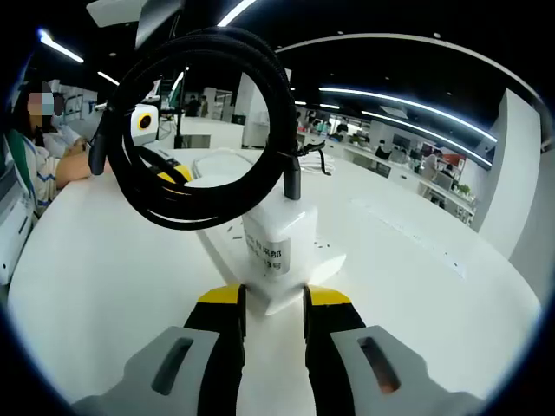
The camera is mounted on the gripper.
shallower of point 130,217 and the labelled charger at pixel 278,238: The labelled charger at pixel 278,238.
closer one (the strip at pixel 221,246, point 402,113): The strip at pixel 221,246.
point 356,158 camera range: 254.1 centimetres.
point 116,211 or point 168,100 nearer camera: Point 116,211.
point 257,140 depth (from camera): 422.5 centimetres.
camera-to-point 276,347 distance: 9.4 centimetres.
